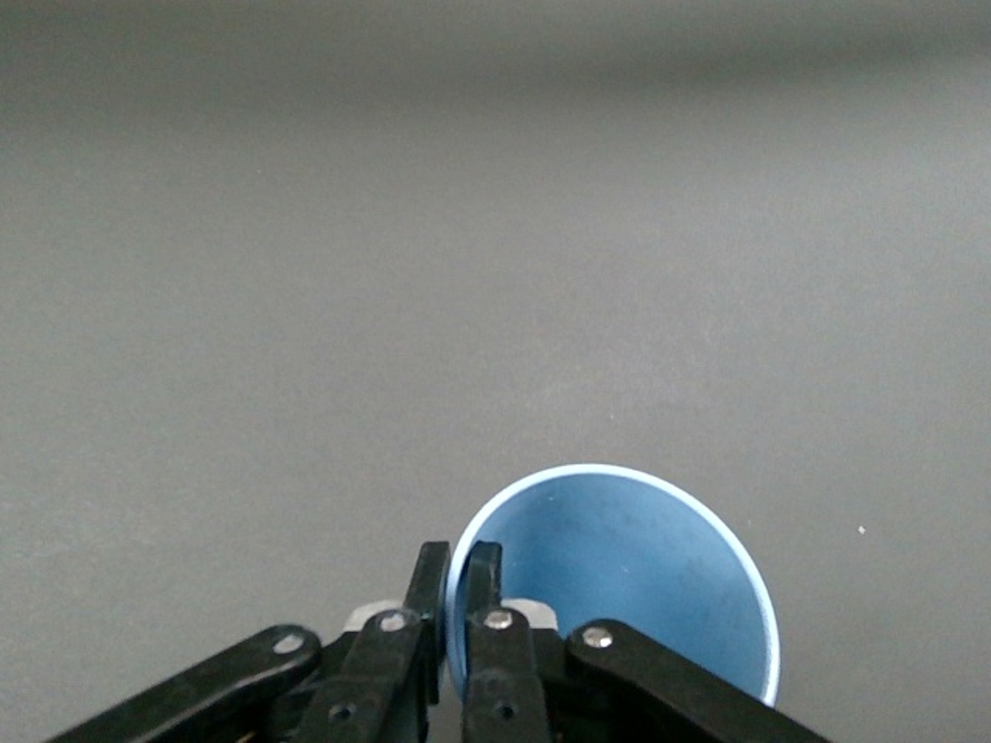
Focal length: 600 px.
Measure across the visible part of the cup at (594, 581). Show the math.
Physical span: about 7.6 cm
Endpoints: (450, 577), (765, 586)
Span in the image = sqrt((765 - 450)^2 + (586 - 577)^2) = 315 px
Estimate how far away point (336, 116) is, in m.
0.33
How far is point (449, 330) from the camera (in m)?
0.30
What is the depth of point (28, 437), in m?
0.23
